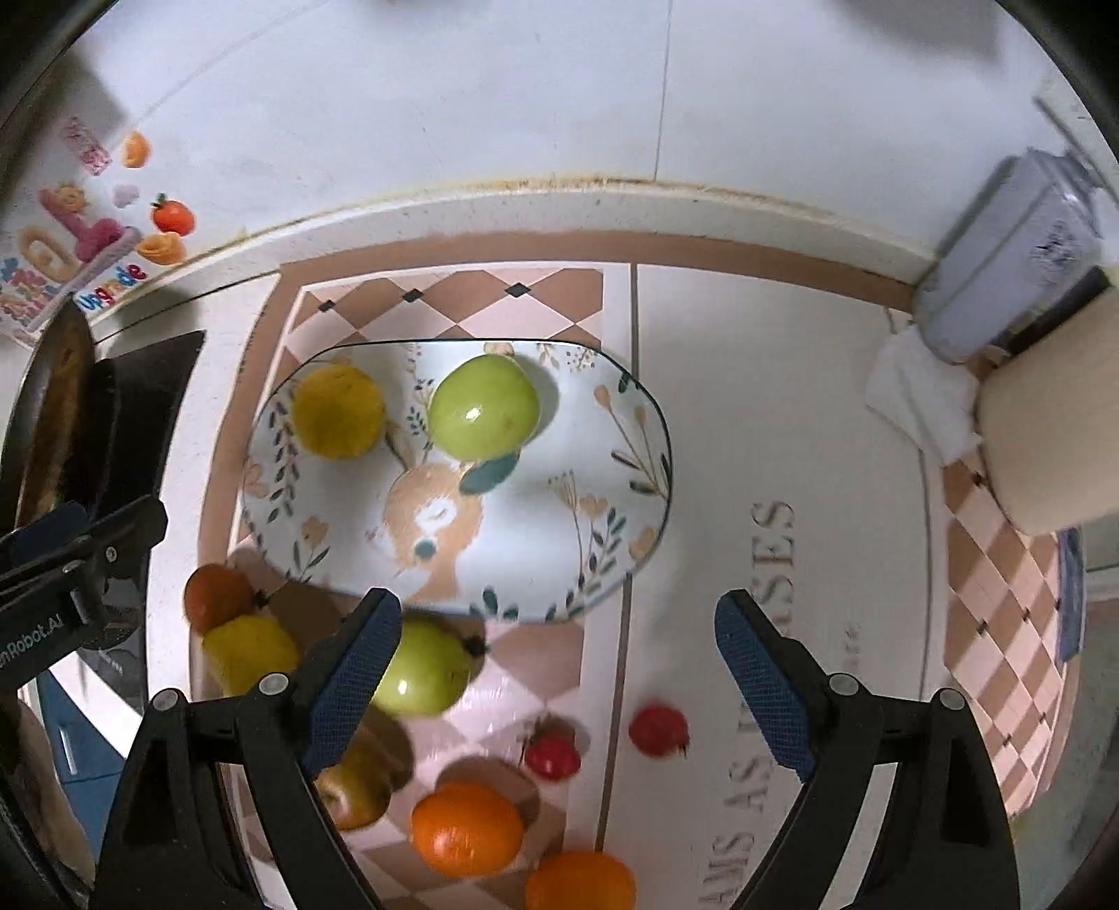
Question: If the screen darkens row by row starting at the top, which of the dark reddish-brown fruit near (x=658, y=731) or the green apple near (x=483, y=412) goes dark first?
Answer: the green apple

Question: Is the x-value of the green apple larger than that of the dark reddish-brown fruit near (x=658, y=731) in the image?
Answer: no

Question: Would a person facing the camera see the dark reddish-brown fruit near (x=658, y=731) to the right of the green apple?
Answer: no

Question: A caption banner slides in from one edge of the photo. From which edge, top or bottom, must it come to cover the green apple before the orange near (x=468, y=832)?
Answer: top

